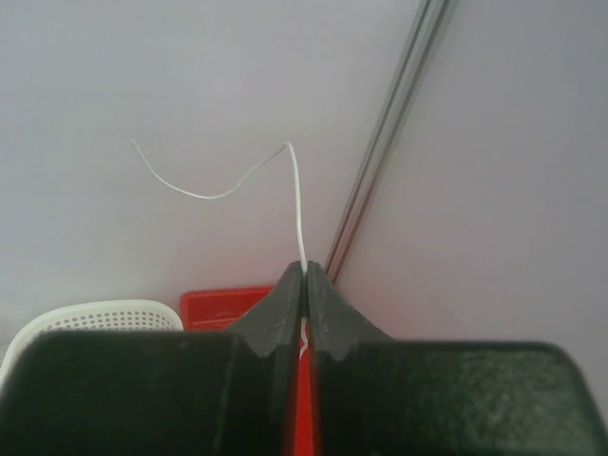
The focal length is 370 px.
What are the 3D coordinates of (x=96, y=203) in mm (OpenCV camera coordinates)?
(-283, -39, 499)

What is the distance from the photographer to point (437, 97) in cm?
48.3

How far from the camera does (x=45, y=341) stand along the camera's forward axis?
0.034 meters

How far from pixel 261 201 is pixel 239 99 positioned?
176mm

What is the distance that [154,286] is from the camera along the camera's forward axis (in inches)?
25.45

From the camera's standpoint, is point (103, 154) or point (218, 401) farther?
point (103, 154)

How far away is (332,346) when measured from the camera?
0.071 meters

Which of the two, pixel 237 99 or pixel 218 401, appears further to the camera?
pixel 237 99

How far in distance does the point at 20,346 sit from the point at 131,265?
0.190m

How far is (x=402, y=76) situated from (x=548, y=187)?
0.826 feet

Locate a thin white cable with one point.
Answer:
[296,203]

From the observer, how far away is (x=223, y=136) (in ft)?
1.629

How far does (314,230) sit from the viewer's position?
0.688m

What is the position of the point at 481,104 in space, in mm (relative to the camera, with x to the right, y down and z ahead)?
(203, -148, 423)

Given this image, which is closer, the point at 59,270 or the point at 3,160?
the point at 3,160

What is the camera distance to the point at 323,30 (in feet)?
1.461

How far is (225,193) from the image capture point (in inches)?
22.09

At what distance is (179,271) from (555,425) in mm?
660
